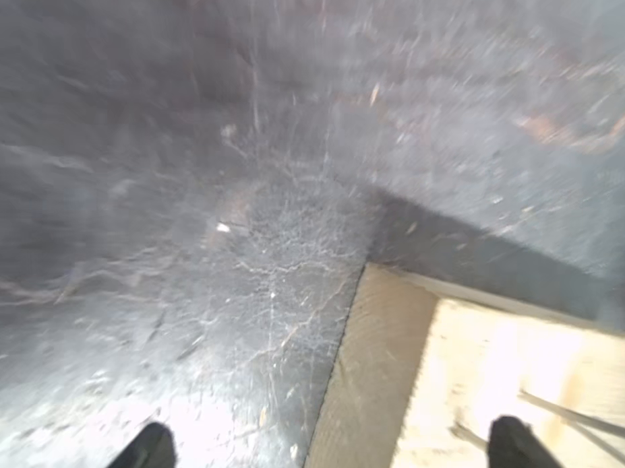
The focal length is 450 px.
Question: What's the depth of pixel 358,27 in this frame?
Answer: Roughly 15.1 centimeters.

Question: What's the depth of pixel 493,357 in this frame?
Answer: Roughly 16.3 centimeters.

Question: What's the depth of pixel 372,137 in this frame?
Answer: Roughly 16.4 centimeters.

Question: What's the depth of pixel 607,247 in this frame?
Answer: Roughly 27.7 centimeters.

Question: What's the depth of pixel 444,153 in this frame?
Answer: Roughly 18.6 centimeters.

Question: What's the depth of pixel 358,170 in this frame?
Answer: Roughly 16.4 centimeters.

